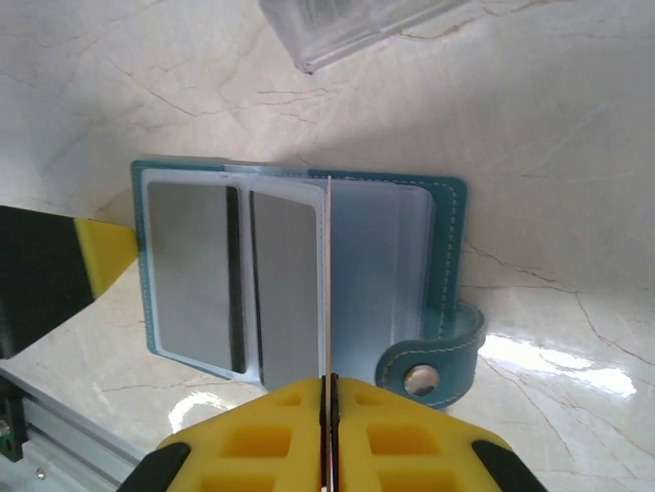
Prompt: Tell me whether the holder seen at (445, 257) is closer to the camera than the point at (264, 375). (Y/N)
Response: Y.

